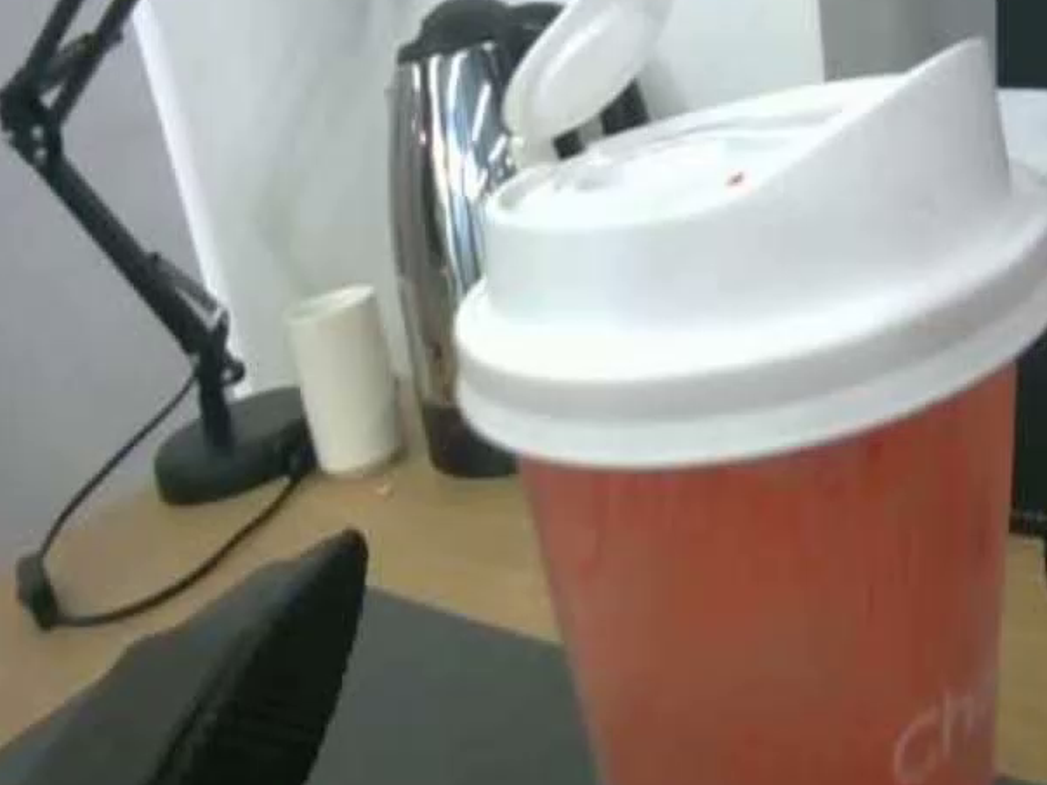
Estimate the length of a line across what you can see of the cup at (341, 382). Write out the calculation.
Real size ~ 6.8 cm
Opposite edges: (300, 391), (392, 372)
Apparent size = sqrt((392 - 300)**2 + (391 - 372)**2) = 94 px
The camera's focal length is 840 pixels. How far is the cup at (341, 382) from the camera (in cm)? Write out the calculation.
Depth = focal length * real size / apparent size = 840 * 6.8 / 94 = 60.8 cm
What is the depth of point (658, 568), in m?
0.106
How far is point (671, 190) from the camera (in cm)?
10.9
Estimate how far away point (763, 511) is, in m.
0.098
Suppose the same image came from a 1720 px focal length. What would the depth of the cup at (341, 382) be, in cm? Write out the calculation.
Depth = focal length * real size / apparent size = 1720 * 6.8 / 94 = 124.4 cm
